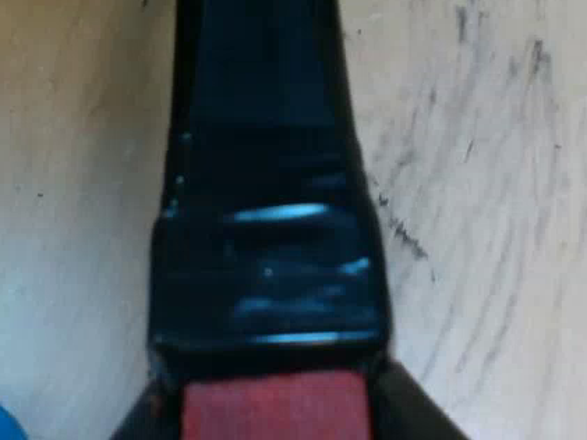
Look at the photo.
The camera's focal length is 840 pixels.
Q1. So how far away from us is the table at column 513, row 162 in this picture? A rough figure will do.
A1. The z-distance from the camera to the table at column 513, row 162 is 28 cm.

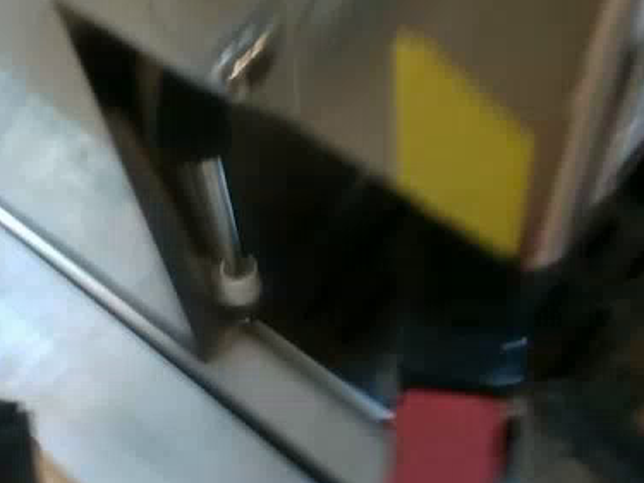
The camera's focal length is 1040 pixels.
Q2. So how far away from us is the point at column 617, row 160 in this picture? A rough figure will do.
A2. The z-distance from the camera to the point at column 617, row 160 is 17 cm.

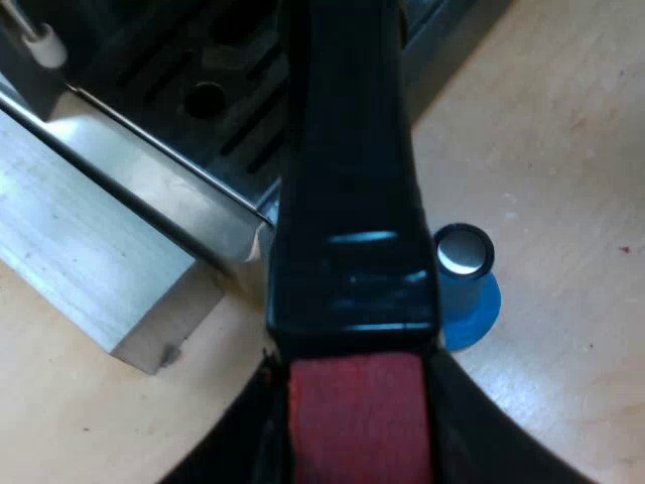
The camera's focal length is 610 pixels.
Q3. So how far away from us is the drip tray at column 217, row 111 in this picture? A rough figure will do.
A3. The z-distance from the camera to the drip tray at column 217, row 111 is 28 cm.

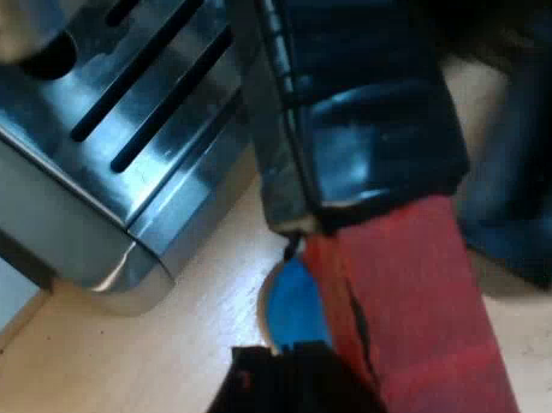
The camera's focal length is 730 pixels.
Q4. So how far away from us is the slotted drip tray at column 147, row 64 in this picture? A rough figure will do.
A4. The z-distance from the camera to the slotted drip tray at column 147, row 64 is 24 cm.

